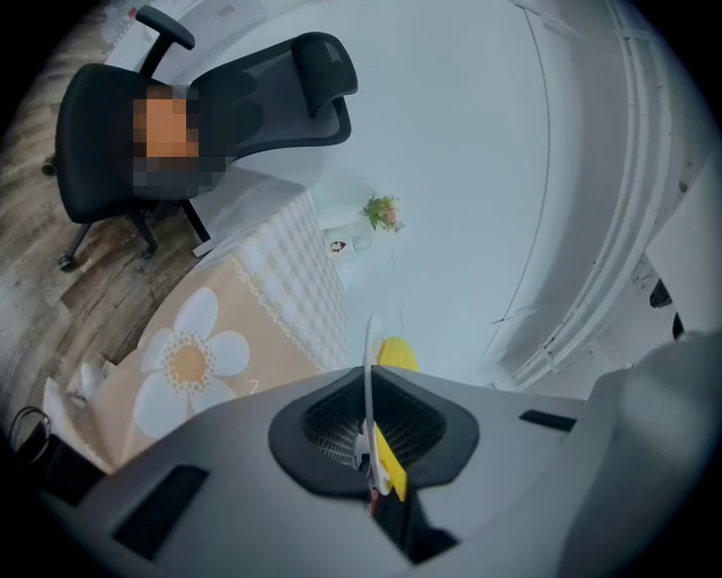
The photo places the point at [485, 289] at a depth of 1238 millimetres.
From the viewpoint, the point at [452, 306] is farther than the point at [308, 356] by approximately 907 millimetres.
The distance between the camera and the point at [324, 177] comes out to 715 millimetres.
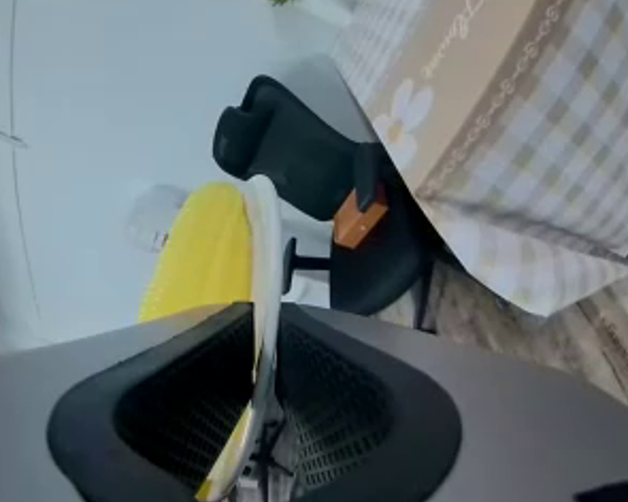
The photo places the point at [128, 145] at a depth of 1380 millimetres.
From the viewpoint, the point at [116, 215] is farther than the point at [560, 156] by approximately 1295 millimetres.
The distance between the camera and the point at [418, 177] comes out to 439 millimetres.
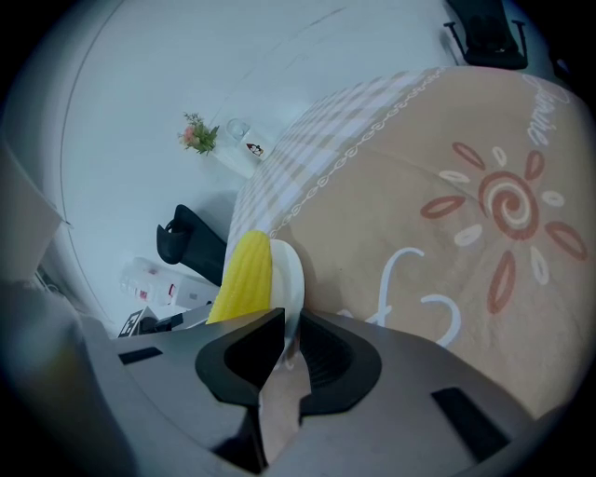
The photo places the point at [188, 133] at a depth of 405 millimetres.
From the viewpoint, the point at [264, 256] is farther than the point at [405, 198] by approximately 59 millimetres.
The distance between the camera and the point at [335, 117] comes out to 231 millimetres.
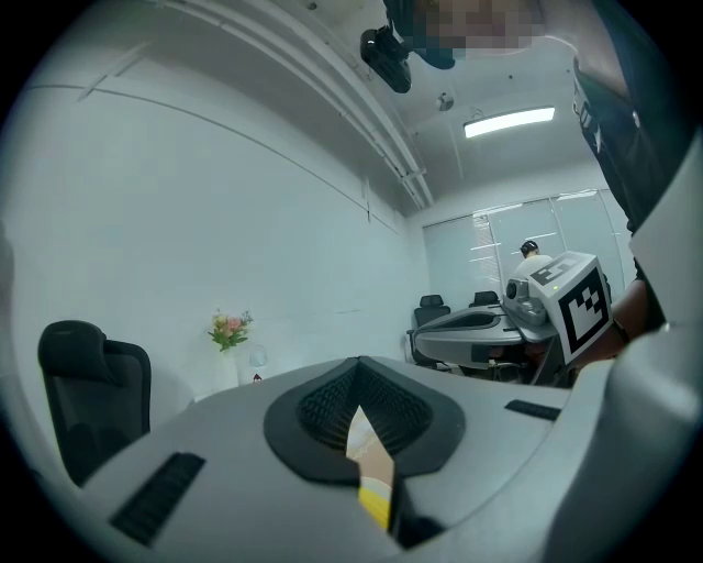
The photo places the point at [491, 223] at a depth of 2199 millimetres.
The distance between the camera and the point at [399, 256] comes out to 2439 millimetres.
